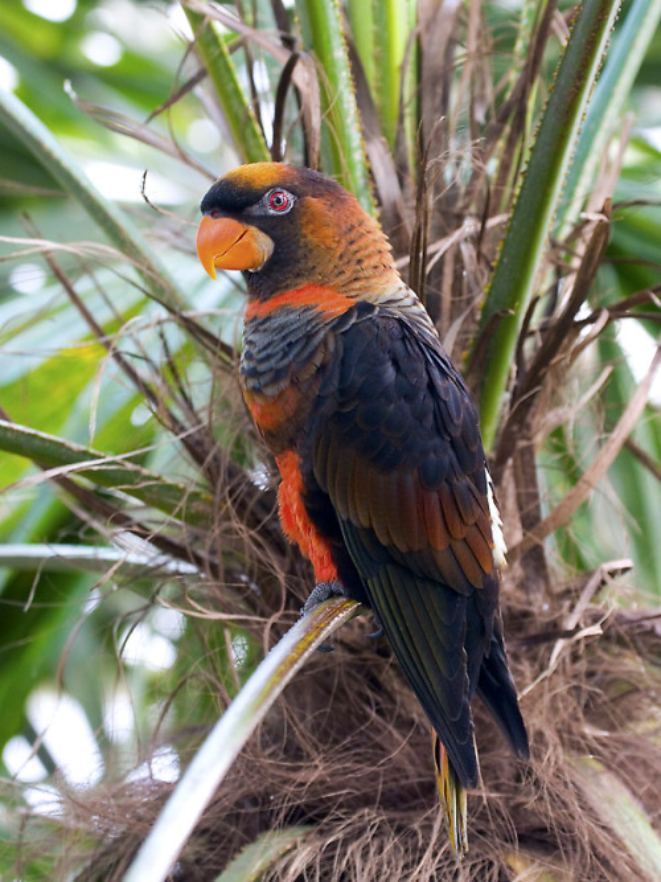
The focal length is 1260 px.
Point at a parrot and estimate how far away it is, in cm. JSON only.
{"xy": [372, 443], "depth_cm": 42.2}
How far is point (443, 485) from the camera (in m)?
0.420
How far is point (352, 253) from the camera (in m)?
0.441
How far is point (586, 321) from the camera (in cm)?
46.6
